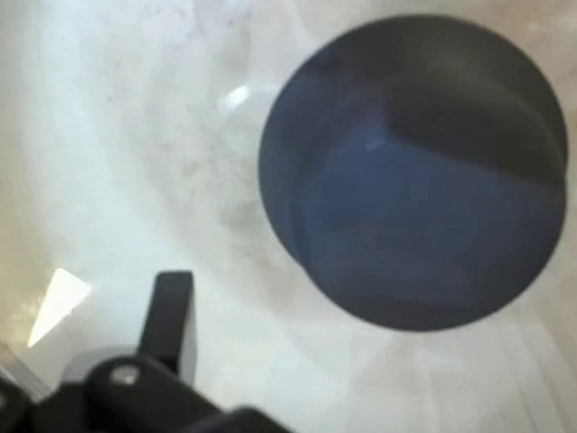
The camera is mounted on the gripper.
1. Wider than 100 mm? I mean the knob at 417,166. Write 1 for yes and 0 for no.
0
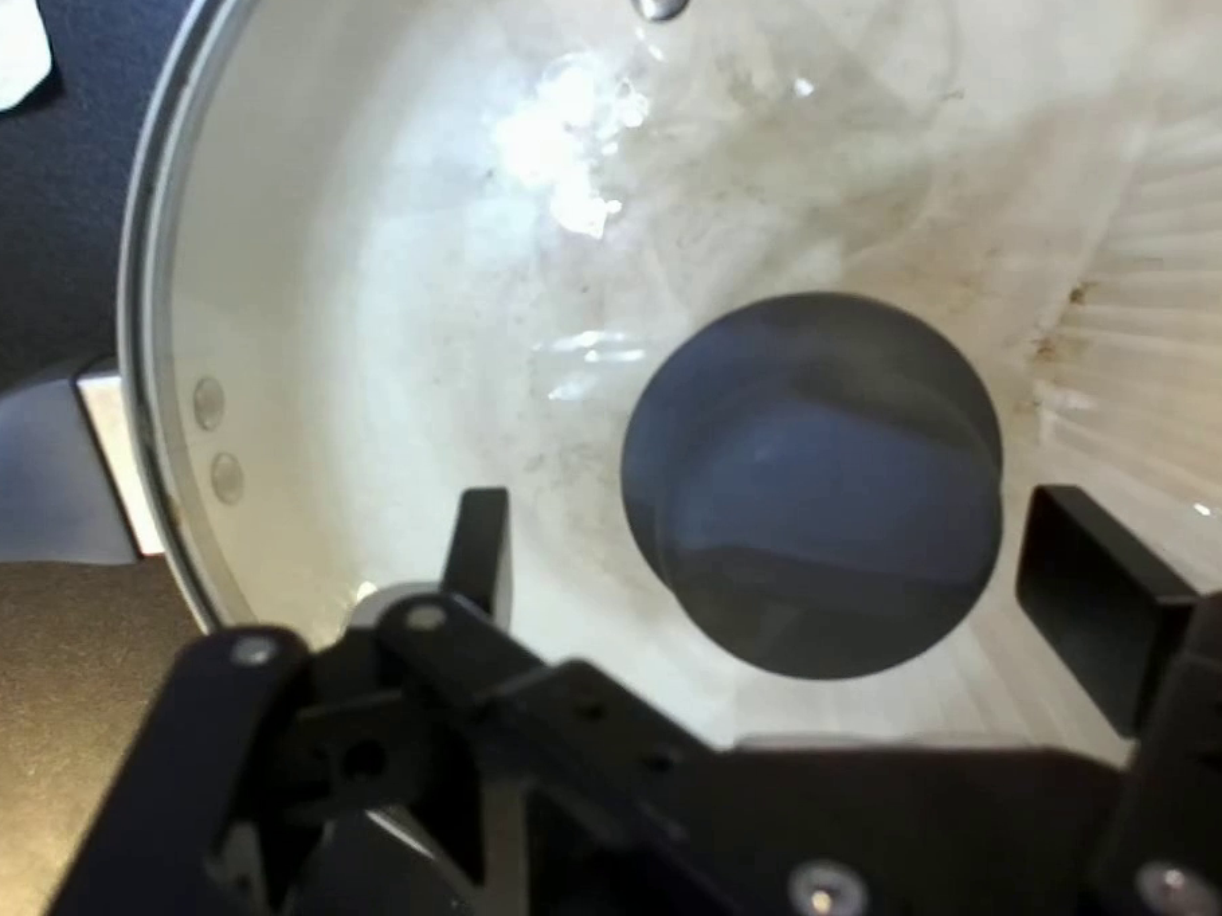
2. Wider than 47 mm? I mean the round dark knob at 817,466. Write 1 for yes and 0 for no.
1
